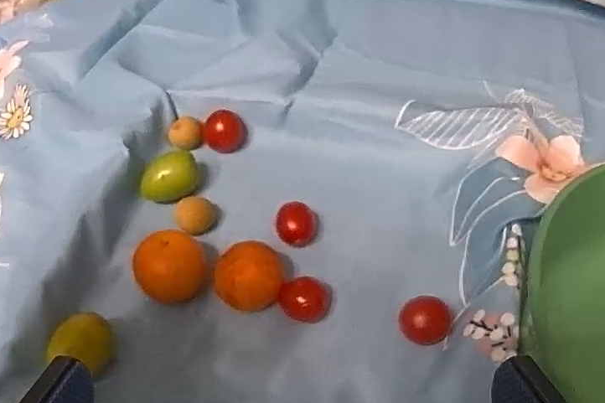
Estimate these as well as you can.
Before I do anything, I need to know how wide the orange at (x=168, y=266) is. Use millimeters. Answer in a sentence.
=> I'd estimate 47 millimeters.
